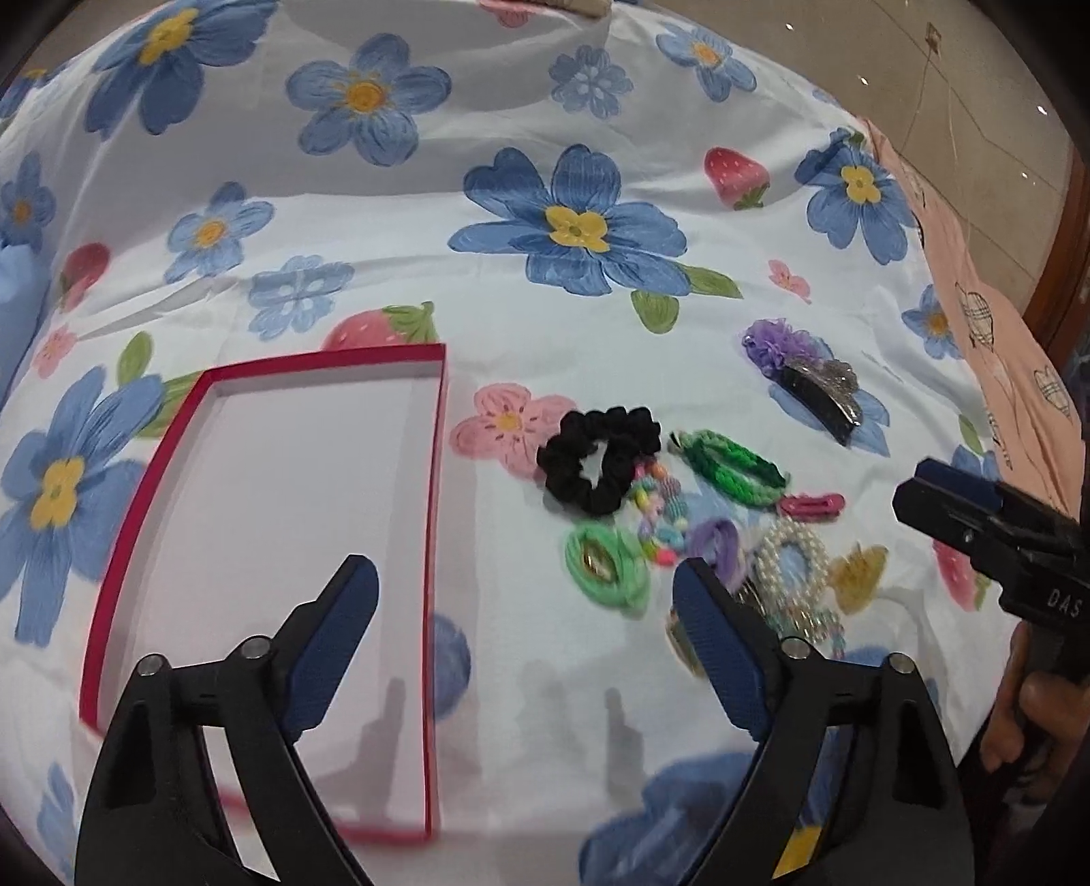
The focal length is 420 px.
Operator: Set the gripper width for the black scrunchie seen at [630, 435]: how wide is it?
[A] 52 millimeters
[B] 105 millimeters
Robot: A
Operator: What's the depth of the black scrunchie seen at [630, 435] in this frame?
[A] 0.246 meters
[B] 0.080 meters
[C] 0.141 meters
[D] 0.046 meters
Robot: A
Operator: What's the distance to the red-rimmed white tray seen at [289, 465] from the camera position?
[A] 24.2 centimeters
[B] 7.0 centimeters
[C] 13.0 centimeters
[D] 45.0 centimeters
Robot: A
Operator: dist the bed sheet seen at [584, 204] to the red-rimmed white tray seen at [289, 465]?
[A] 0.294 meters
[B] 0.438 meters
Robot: B
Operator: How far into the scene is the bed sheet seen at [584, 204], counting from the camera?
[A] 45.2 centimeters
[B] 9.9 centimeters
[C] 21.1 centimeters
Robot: A
